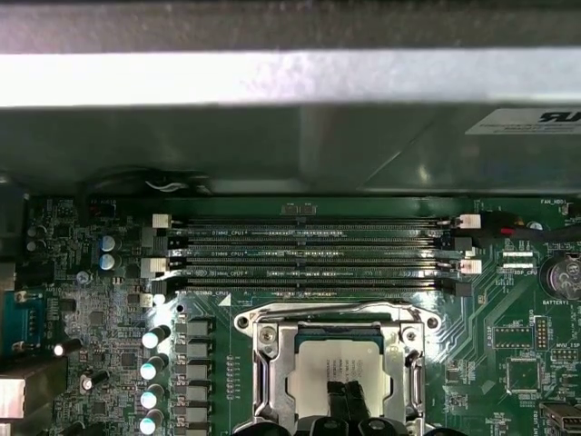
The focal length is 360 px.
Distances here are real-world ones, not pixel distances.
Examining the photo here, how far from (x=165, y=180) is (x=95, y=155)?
0.05 meters

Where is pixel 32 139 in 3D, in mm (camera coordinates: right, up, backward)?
(-69, 22, -95)

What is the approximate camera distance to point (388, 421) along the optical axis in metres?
0.10

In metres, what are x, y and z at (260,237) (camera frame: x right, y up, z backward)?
(-0.016, -0.008, -0.181)

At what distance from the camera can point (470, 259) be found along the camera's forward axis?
0.16 m

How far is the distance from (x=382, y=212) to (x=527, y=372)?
0.11 metres

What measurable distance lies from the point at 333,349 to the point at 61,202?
0.16 metres

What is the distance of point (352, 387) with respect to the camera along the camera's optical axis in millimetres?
123

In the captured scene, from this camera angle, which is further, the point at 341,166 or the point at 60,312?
the point at 60,312

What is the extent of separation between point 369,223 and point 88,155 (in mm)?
125

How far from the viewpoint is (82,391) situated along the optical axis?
0.18 meters

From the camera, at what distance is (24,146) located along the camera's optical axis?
100 millimetres

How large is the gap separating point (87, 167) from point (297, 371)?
127mm

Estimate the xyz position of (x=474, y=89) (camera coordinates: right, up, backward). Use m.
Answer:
(0.018, 0.013, -0.034)

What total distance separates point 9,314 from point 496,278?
9.50 inches

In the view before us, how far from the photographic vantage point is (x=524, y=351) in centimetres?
17.7

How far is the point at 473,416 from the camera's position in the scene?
17.6 centimetres

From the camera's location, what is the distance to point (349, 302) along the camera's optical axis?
17.8 cm

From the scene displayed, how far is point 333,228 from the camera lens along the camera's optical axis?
0.18 metres

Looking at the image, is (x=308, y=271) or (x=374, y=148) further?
(x=308, y=271)

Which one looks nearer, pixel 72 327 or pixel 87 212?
pixel 87 212

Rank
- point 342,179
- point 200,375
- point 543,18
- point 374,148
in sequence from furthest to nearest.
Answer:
point 200,375
point 342,179
point 374,148
point 543,18

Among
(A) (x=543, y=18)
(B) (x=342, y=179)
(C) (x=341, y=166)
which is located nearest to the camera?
(A) (x=543, y=18)
